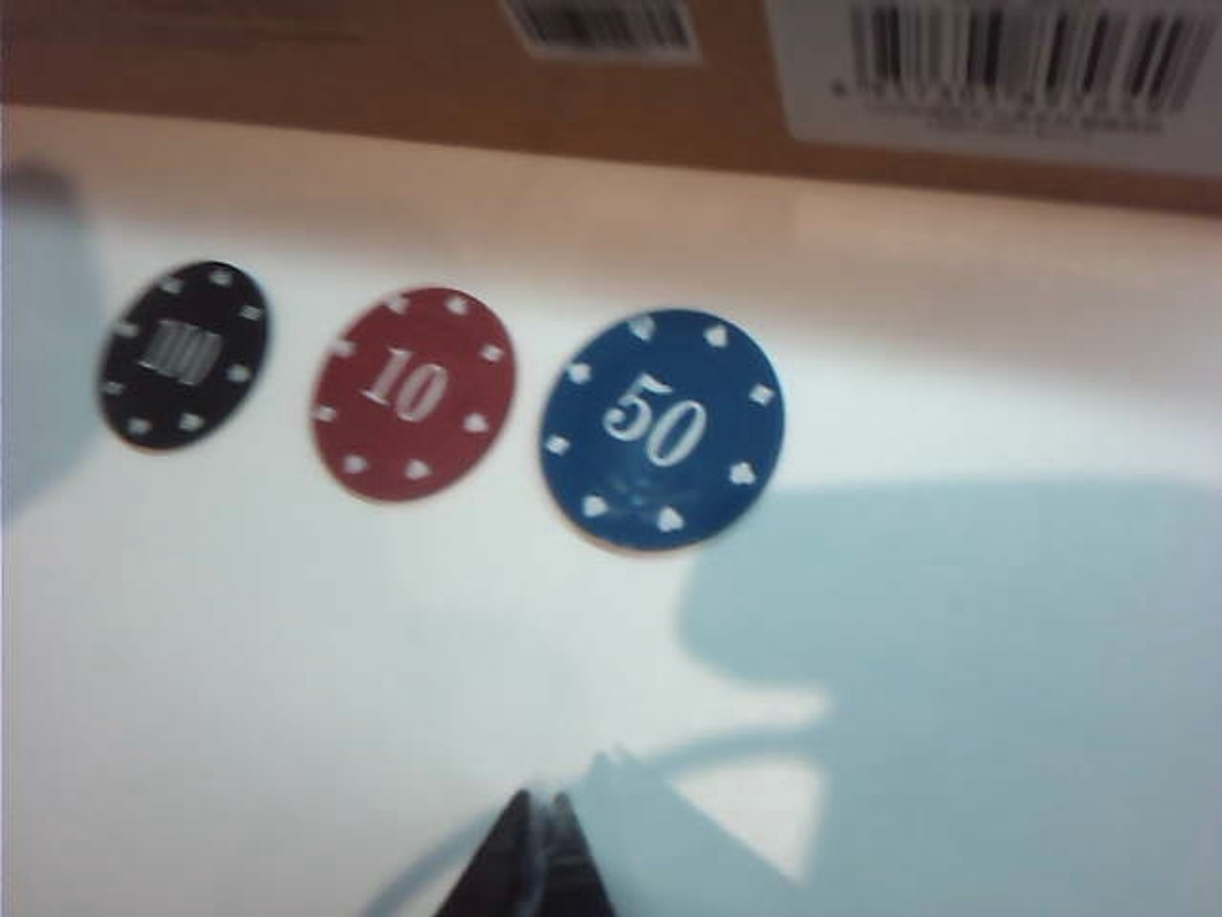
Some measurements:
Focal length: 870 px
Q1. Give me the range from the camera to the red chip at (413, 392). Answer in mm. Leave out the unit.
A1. 147

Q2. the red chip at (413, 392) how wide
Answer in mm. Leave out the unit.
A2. 39

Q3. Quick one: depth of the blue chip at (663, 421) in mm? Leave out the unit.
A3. 131

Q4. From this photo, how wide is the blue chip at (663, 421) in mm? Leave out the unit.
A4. 37

